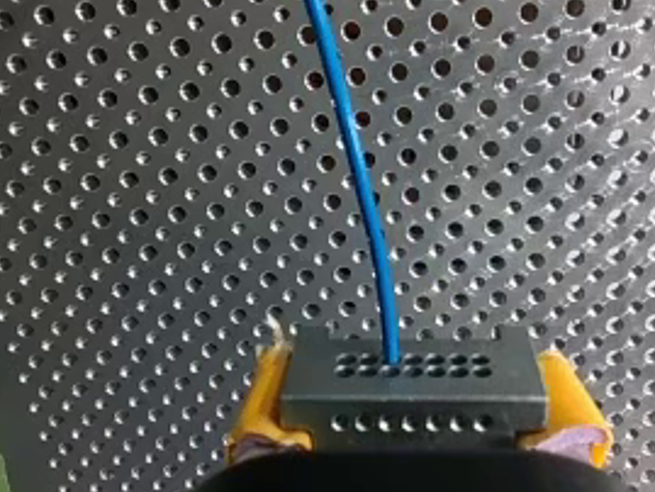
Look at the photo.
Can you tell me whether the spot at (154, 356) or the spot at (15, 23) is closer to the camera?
The spot at (15, 23) sits closer.
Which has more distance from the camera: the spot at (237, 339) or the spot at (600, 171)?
The more distant is the spot at (237, 339).
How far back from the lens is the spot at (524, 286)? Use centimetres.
Around 37.3 cm.
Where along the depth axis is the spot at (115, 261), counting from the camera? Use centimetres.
Depth: 40.2 cm.
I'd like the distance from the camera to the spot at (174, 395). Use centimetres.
Roughly 43.0 cm.
